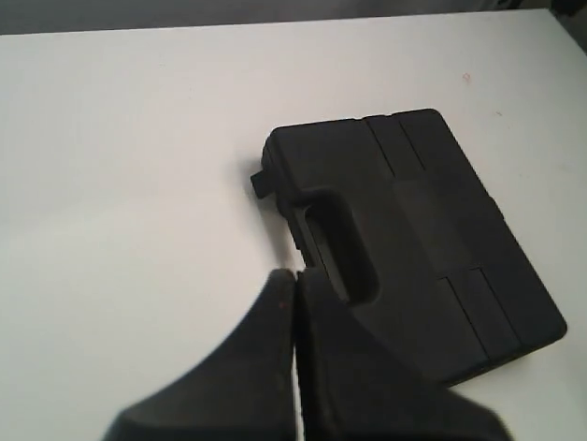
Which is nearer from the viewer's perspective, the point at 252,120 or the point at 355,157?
the point at 355,157

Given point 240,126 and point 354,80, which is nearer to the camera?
point 240,126

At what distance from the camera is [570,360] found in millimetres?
488

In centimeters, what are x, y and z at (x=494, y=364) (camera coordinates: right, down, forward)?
(17.6, 12.6, 41.4)

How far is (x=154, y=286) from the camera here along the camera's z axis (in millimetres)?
414

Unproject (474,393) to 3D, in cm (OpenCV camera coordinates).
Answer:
(17.0, 16.2, 44.6)

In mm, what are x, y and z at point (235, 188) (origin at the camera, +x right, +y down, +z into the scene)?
(-61, -33, 480)

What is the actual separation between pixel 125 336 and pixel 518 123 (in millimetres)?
566

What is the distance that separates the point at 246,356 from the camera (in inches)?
3.01

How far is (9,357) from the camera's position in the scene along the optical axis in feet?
1.186

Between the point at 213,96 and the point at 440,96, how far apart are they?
31.1 centimetres

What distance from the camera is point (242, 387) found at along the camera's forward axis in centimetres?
6.6

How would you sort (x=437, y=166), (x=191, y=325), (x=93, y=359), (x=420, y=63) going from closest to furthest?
1. (x=93, y=359)
2. (x=191, y=325)
3. (x=437, y=166)
4. (x=420, y=63)

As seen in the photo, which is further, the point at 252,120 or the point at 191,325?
the point at 252,120

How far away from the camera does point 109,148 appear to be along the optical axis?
463mm

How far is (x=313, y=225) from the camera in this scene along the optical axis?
451mm

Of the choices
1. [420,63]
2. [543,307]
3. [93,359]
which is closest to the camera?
[93,359]

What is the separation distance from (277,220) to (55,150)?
0.226m

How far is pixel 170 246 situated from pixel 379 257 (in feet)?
0.637

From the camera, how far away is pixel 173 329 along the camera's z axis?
40.1 centimetres

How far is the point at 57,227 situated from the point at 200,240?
125 mm

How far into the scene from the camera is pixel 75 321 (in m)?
0.385

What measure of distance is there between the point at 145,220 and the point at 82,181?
0.233 ft
